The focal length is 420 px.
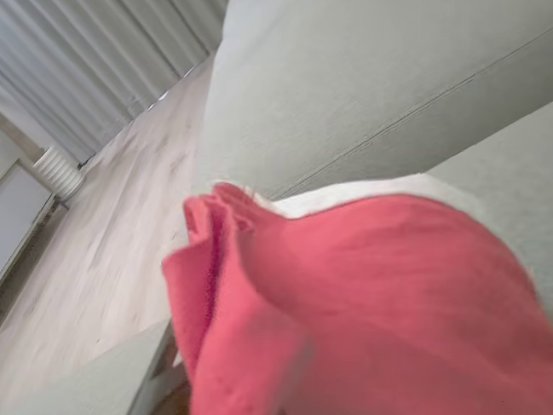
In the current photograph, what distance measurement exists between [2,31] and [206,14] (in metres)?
1.63

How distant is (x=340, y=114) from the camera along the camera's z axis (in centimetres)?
51.4

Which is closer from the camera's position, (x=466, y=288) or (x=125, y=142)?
(x=466, y=288)

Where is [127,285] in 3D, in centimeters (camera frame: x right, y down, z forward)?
(-51.6, 26.4, 138.8)

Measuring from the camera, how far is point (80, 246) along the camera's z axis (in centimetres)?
209.4

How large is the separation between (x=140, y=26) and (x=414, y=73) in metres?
3.35

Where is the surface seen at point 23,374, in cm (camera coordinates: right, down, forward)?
(-95.9, 62.6, 139.5)

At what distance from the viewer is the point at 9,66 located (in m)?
3.38

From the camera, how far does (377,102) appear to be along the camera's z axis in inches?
19.43

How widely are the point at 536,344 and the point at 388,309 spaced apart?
48 mm

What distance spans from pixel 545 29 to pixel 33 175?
3028mm

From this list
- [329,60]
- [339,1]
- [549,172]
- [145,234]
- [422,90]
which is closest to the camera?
[549,172]

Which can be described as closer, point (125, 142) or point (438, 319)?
point (438, 319)

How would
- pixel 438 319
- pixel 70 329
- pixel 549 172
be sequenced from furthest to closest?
1. pixel 70 329
2. pixel 549 172
3. pixel 438 319

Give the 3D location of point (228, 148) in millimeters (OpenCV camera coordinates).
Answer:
(-71, -84, 628)

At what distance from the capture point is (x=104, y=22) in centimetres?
331.2

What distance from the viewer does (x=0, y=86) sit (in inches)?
134.53

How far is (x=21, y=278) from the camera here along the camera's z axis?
2430 millimetres

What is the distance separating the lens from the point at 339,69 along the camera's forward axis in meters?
0.57

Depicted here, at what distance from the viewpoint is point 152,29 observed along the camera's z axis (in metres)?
3.38

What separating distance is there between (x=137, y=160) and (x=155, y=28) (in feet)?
4.33

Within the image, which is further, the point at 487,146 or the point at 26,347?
the point at 26,347

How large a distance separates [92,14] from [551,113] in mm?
3649
